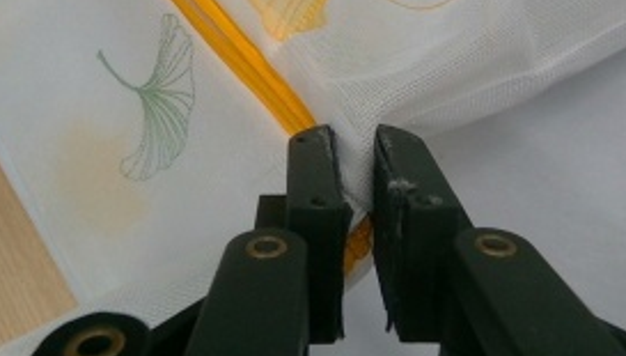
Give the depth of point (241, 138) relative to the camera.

Approx. 0.176 m

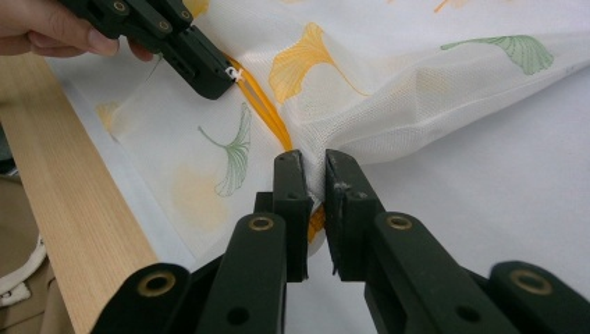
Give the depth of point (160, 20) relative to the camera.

Approx. 0.164 m

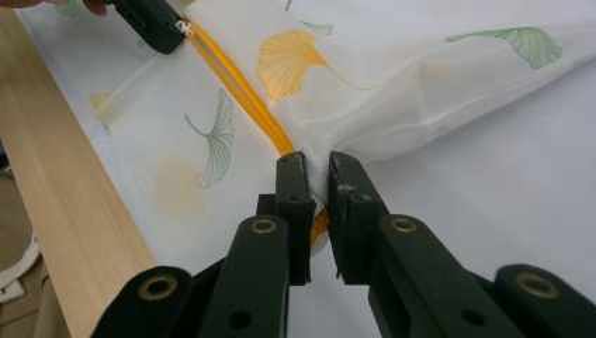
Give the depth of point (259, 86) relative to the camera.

Approx. 0.145 m

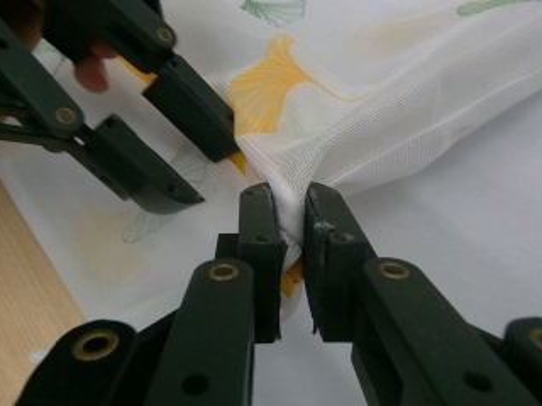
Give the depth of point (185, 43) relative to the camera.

Approx. 0.185 m

